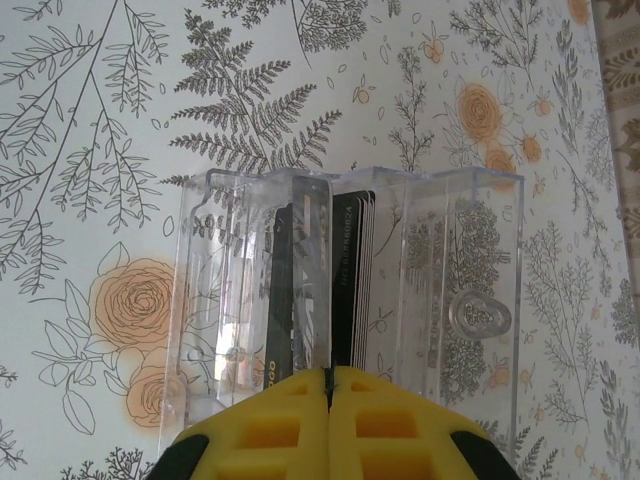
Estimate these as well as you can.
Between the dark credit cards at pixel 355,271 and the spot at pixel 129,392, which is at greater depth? spot at pixel 129,392
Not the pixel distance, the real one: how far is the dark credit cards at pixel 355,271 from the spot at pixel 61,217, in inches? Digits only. 4.8
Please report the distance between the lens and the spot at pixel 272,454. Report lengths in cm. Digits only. 5.8
